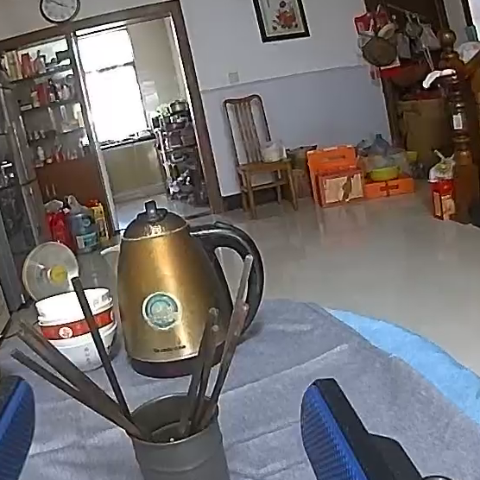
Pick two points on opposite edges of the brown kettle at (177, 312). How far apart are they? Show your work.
True span ≈ 22.1 cm
Opposite edges: (159, 376), (204, 224)
Span in the image = sqrt((204 - 159)^2 + (376 - 224)^2) = 159 px
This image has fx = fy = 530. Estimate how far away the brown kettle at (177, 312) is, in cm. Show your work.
Depth = focal length * true span / span in the image = 530 * 22.1 / 159 = 73.7 cm
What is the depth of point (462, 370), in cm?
54.7
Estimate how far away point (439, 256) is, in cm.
256.7
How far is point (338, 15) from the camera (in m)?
4.64
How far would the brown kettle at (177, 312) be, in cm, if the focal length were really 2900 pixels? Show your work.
Depth = focal length * true span / span in the image = 2900 * 22.1 / 159 = 403.1 cm
